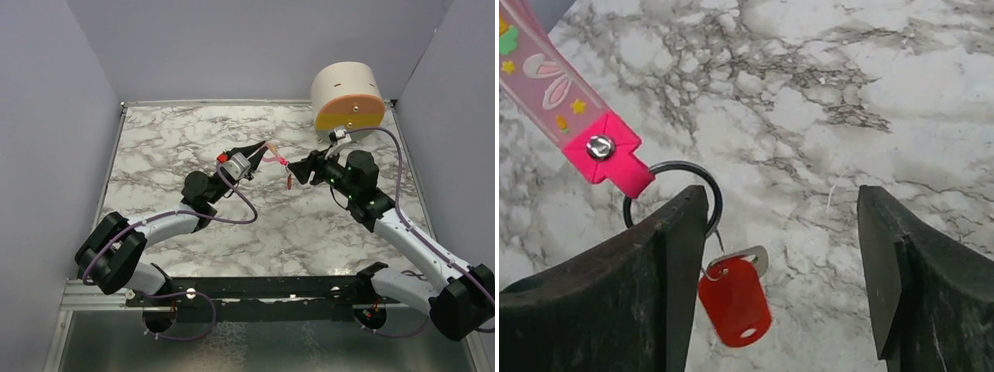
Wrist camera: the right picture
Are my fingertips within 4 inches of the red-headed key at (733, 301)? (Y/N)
Y

